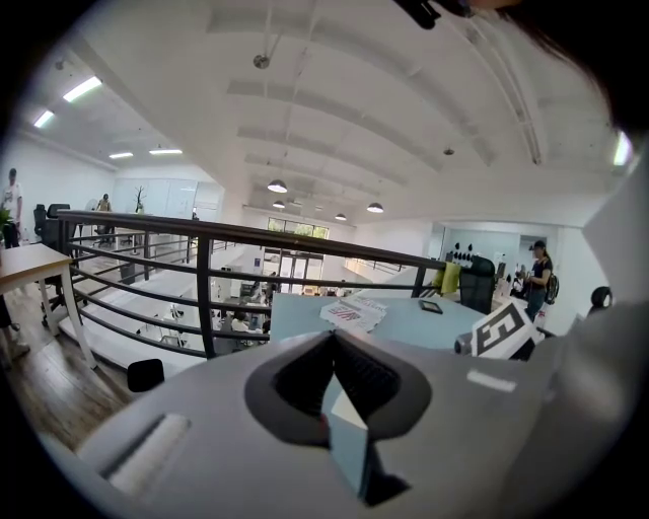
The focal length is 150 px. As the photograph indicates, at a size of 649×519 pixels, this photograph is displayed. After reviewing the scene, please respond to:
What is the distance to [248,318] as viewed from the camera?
481.1 cm

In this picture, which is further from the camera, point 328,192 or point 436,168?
point 328,192

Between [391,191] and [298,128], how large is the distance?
411.9cm

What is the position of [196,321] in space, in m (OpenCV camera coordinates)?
(-2.904, 1.452, 2.651)

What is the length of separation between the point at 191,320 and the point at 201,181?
159.60 inches

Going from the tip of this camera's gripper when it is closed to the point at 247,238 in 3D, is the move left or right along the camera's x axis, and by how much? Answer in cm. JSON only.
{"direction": "left", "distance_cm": 36.0}

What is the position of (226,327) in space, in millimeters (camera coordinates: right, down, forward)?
(-2894, 2069, 3753)

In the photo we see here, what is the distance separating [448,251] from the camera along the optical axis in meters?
4.737

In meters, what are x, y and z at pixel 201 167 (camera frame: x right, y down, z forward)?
(-2.683, -1.932, 2.452)

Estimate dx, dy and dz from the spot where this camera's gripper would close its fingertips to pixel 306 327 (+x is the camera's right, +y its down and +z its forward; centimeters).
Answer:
(-6.3, 14.9, 30.0)

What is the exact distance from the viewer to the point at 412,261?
975 mm

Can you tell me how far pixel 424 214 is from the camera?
4371mm

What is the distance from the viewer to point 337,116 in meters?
2.481

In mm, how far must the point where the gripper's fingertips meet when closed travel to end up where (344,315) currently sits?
377

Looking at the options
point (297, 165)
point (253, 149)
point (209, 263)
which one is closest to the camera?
point (209, 263)

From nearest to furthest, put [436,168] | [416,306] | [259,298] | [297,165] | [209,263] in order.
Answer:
[209,263] → [416,306] → [436,168] → [297,165] → [259,298]

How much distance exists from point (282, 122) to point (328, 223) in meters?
4.291

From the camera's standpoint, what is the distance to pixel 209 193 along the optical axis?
3925mm

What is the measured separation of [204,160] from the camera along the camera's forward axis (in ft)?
8.042

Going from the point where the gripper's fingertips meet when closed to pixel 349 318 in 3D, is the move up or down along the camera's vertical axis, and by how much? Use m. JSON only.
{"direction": "down", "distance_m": 0.136}

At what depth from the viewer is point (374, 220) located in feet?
19.667

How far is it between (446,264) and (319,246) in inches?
45.38

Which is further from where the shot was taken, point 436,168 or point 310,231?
point 310,231

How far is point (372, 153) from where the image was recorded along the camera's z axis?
12.151 ft

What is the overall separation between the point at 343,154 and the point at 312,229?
3271 millimetres

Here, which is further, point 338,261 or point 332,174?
point 338,261

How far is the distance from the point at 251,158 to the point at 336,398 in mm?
6054
